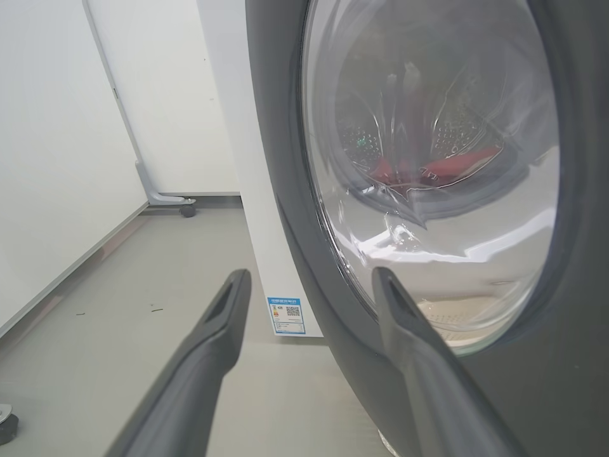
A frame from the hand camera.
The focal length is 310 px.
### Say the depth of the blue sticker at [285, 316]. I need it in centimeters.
about 59.6 cm

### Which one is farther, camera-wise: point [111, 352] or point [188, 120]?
point [188, 120]

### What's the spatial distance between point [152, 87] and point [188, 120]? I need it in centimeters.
about 14.4 cm

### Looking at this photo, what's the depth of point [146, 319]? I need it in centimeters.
about 72.7 cm

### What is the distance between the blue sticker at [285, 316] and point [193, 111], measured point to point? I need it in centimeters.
about 74.2 cm

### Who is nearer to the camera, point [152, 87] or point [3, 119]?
point [3, 119]

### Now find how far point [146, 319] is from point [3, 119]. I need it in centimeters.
about 58.5 cm

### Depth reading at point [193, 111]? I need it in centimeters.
about 99.1 cm

